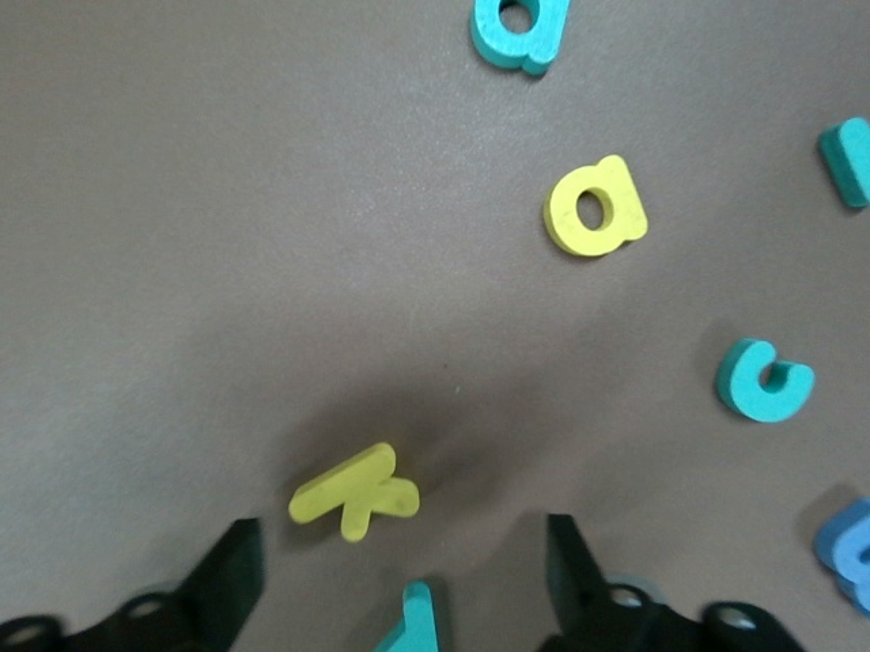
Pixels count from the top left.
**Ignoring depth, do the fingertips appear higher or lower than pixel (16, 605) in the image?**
Higher.

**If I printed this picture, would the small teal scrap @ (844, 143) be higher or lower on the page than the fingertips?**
Higher.

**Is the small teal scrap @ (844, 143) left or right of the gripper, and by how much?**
123 mm right.

